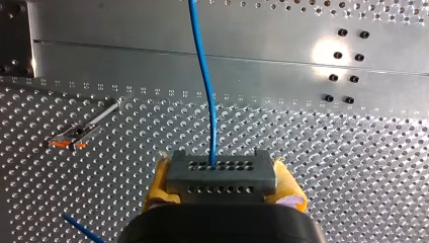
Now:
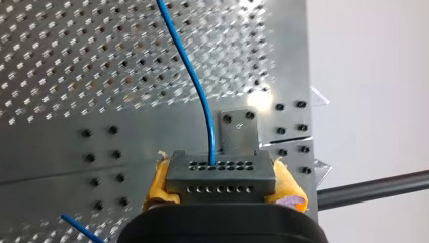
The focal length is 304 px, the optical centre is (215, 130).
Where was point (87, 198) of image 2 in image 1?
[320, 90]
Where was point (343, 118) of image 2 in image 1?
out of view
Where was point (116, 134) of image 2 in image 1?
[364, 39]
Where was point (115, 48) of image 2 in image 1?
out of view
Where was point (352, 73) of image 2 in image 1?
out of view
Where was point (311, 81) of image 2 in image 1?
out of view
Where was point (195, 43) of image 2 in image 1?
out of view
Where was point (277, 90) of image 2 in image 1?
out of view
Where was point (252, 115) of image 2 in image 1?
out of view
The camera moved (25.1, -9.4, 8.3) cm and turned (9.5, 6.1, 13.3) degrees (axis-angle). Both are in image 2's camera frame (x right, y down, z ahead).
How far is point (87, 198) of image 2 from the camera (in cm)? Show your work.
Match in image 1: (320, 90)
Lens distortion: small
Corrected for the turn = (320, 90) rotated by (-9.5, -6.1, -13.3) degrees = (278, 122)
Parallax in x = 278 − 87 = 191 px
Pixels from centre = 278 − 215 = 63 px
Depth = (focal length × move right − pixels from centre × move ahead) / parallax = (304 × 25.1 − 63 × 8.3) / 191 = (7630.4 − 522.9) / 191 = 7107.5 / 191 = 37.2 cm
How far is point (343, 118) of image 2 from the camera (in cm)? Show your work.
Match in image 1: out of view, so can't triangulate
Depth by eye ≈ 43.3 cm
